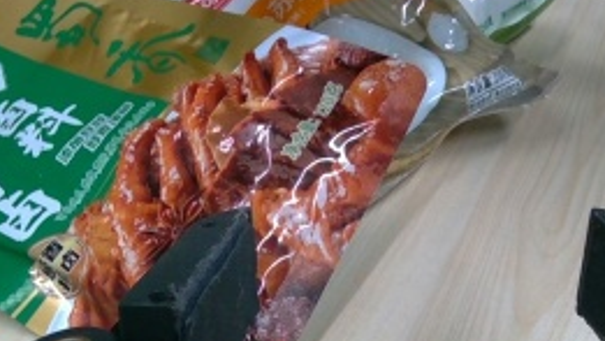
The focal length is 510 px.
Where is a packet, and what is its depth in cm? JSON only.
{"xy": [114, 112], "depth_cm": 21.5}
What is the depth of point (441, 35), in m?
0.27
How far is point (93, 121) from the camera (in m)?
0.21
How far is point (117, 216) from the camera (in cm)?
19.0
